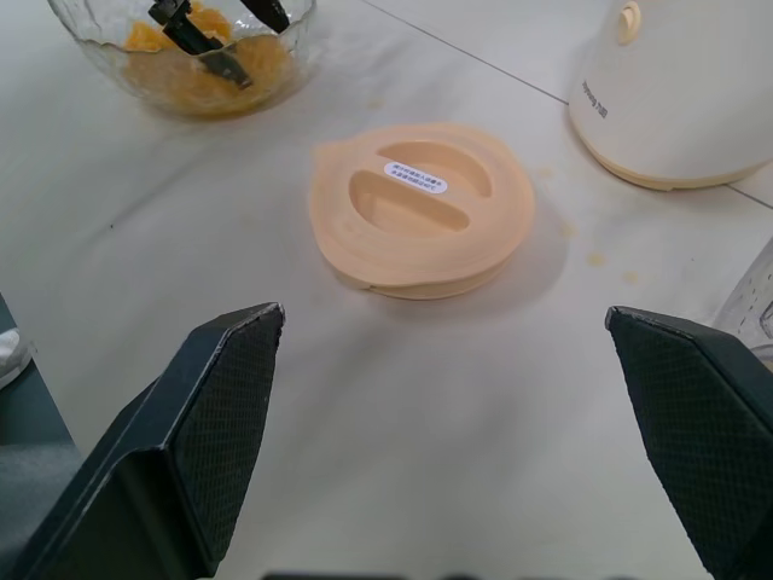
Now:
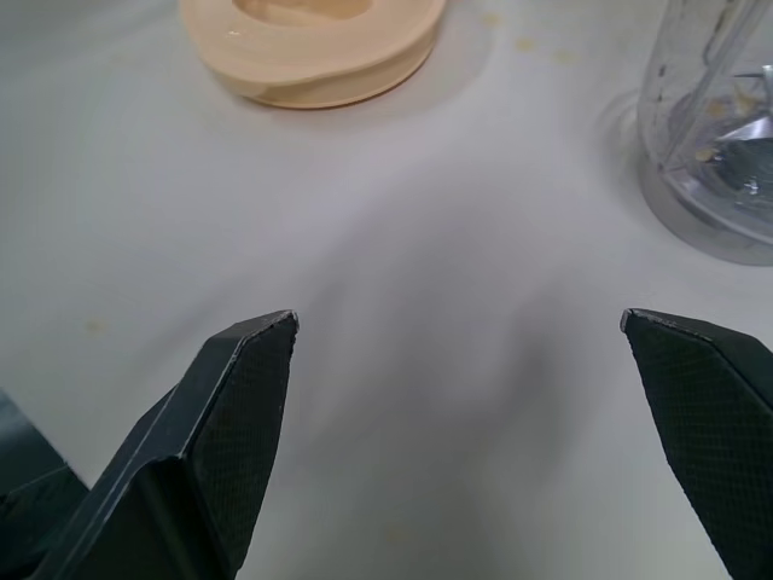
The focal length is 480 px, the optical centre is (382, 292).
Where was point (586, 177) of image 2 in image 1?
hidden
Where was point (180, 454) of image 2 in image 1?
on the gripper
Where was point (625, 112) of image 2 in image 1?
hidden
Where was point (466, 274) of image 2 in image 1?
[552, 519]
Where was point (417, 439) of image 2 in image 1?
out of view
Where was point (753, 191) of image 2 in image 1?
out of view
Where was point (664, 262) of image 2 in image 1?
hidden
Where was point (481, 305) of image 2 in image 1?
[563, 554]
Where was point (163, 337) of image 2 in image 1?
[292, 531]
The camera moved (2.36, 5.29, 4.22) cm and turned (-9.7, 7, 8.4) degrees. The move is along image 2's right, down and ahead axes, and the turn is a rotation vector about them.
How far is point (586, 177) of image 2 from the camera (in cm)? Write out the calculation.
In image 1: hidden, so can't triangulate
Depth ≈ 18.5 cm
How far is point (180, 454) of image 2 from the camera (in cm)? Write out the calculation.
In image 1: it moves with the camera, so can't triangulate
Depth ≈ 5.7 cm
